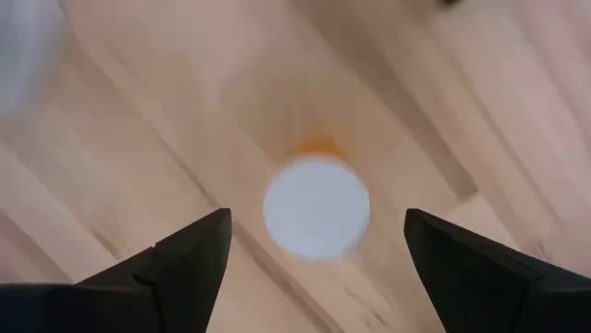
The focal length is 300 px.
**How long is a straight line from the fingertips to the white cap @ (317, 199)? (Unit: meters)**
roughly 0.019m

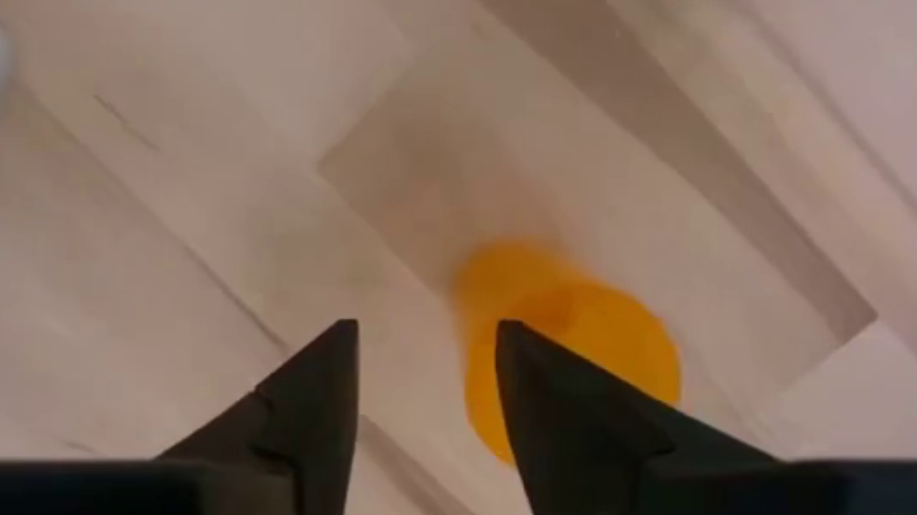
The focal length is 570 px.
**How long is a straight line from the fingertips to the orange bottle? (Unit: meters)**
roughly 0.073m

